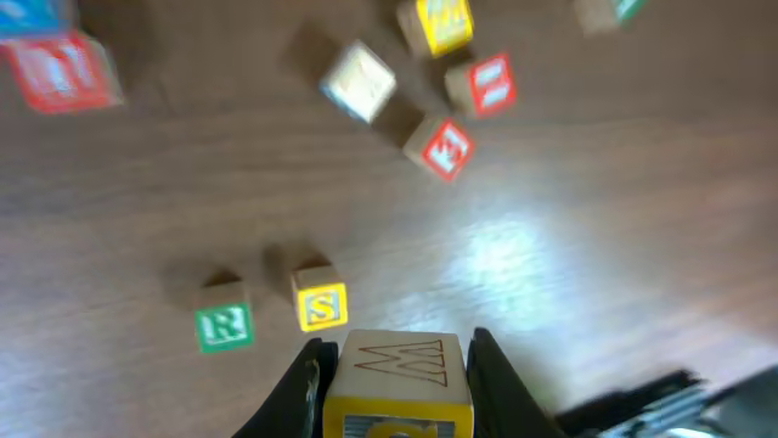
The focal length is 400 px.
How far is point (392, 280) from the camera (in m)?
0.305
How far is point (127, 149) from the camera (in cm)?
21.9
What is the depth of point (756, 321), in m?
0.528
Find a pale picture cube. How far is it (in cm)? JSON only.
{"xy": [360, 83], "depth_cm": 22.4}
